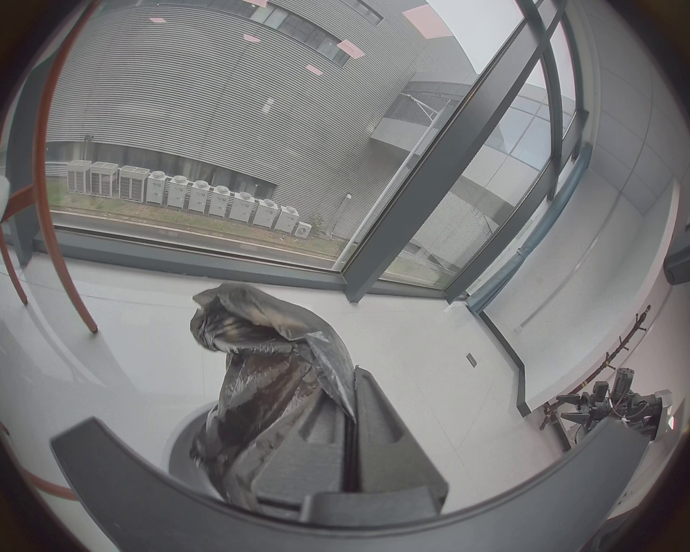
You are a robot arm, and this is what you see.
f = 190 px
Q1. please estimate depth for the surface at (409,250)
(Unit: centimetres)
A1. Approximately 109.2 cm.

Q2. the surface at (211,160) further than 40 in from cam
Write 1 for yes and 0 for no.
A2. 0

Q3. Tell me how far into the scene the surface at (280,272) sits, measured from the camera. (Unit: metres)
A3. Approximately 0.728 m.

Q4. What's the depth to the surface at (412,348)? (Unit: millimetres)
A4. Approximately 909 mm.

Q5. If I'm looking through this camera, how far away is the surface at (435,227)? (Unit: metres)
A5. Approximately 1.042 m.

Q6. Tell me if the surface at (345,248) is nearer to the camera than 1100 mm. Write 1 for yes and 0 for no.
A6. 1

